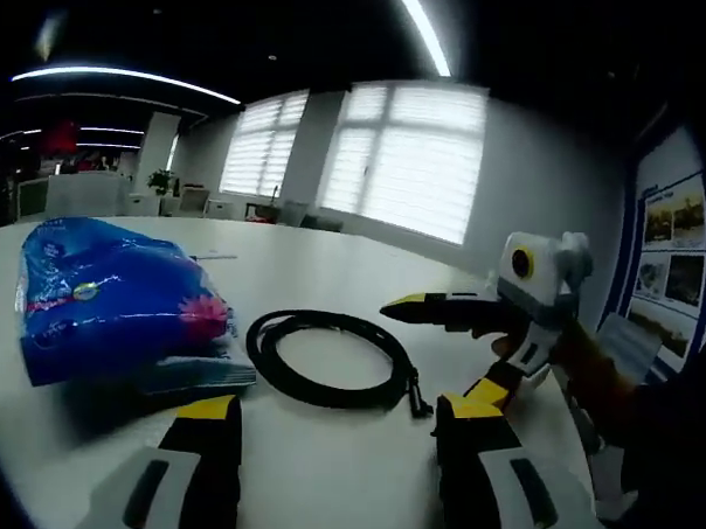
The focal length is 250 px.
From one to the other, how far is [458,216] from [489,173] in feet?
1.68

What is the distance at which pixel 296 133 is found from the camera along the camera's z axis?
3.04m

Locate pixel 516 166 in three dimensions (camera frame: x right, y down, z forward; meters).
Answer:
(1.445, -0.903, 1.726)

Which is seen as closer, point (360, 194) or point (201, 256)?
point (201, 256)

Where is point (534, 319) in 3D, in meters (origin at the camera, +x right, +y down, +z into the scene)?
(0.161, 0.044, 0.171)

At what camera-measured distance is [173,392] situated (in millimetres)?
101

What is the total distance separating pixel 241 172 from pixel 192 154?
7.522ft

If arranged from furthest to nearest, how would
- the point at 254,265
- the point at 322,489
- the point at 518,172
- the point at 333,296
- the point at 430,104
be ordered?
the point at 430,104, the point at 518,172, the point at 254,265, the point at 333,296, the point at 322,489

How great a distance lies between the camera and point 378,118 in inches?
95.56

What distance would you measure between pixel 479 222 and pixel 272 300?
2089 millimetres

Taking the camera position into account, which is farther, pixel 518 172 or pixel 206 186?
pixel 206 186

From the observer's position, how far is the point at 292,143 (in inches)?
122.49

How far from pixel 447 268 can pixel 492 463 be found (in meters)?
1.42

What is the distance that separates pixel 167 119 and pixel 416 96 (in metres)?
5.12

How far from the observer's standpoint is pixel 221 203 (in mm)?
2905

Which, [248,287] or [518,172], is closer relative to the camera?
[248,287]

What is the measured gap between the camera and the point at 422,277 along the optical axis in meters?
0.77

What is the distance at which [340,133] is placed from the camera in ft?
8.79

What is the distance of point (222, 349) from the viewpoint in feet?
0.47

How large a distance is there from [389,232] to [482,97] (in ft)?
5.83

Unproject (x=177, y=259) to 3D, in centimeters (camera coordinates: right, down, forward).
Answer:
(-11.8, -0.6, 13.6)

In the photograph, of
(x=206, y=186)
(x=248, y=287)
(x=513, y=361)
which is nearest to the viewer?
(x=513, y=361)

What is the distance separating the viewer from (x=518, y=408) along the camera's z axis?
0.569ft
